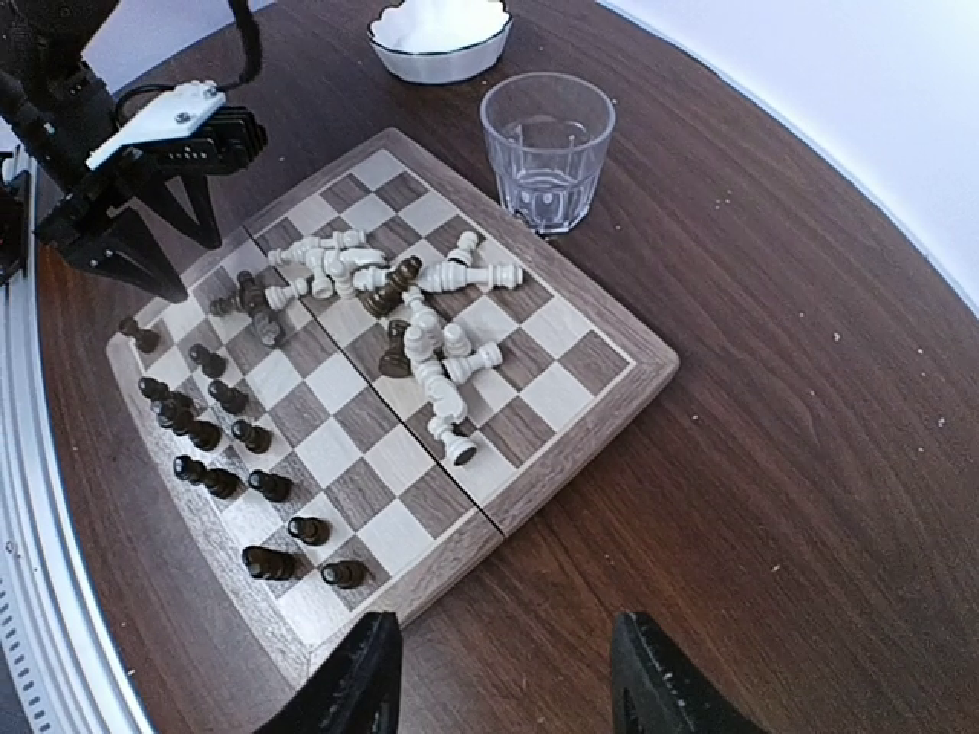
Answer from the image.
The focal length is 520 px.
I need to move sideways to line up with the board near 416,516, and the move is 4 centimetres to the left.
The gripper's remaining advance to be level with the board near 416,516 is 14 centimetres.
